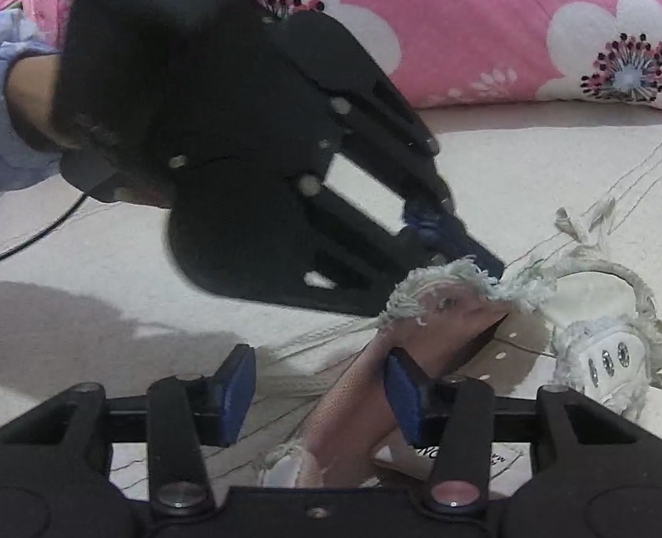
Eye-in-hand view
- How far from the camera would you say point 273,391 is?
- about 0.276 m
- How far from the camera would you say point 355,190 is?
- about 0.453 m
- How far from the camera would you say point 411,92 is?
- about 0.538 m
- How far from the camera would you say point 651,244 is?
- about 0.320 m
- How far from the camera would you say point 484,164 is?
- about 0.454 m
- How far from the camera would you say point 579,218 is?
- about 0.361 m
